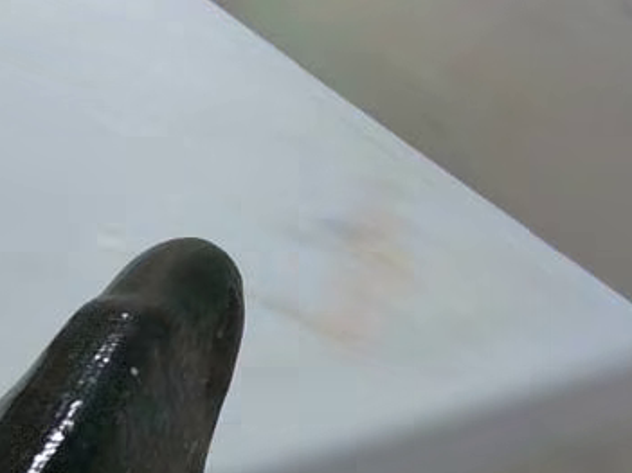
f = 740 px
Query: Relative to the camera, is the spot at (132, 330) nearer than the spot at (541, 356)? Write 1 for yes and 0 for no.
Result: 1
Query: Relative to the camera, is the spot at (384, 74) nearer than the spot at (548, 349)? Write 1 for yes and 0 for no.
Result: 0
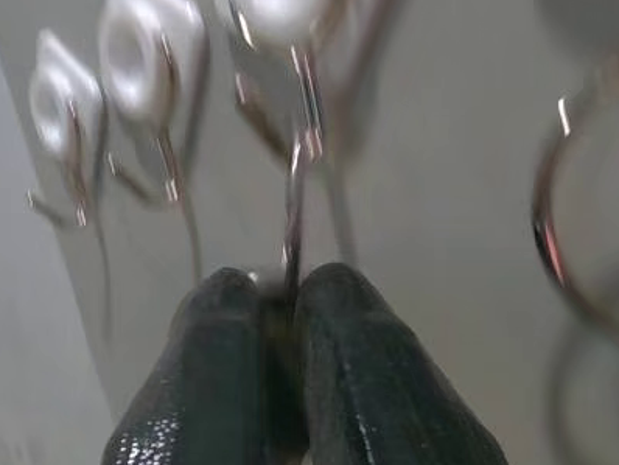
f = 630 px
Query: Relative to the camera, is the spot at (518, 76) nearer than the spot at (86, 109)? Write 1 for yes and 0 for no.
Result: 1
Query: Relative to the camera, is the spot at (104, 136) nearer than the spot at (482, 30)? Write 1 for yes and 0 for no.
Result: 0
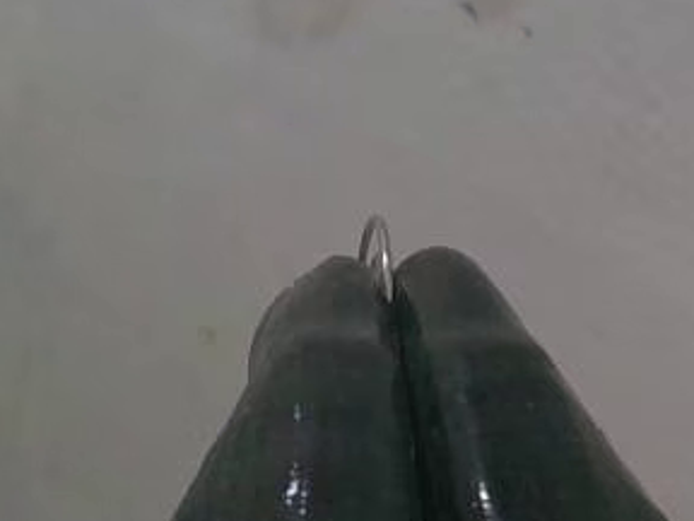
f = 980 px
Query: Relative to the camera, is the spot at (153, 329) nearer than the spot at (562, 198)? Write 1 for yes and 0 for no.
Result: 0
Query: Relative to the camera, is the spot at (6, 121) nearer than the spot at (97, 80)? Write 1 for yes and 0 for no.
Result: 0
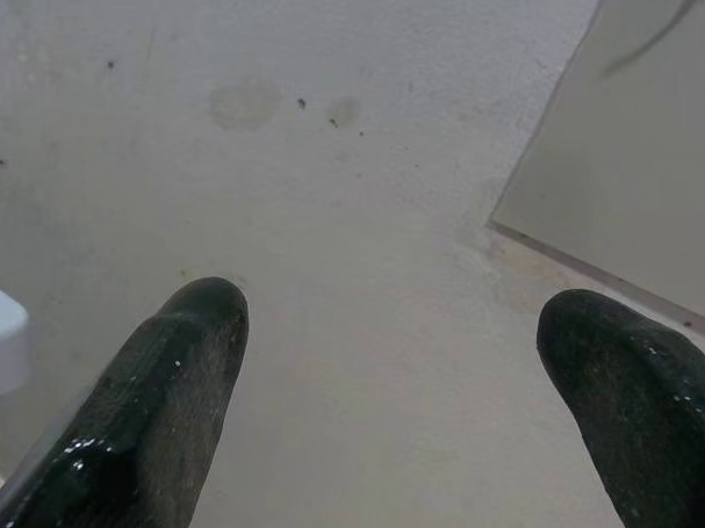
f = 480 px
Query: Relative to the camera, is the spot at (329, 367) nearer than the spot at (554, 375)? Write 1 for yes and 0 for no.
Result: 0
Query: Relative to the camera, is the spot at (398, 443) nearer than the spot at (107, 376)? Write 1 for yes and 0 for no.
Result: 0
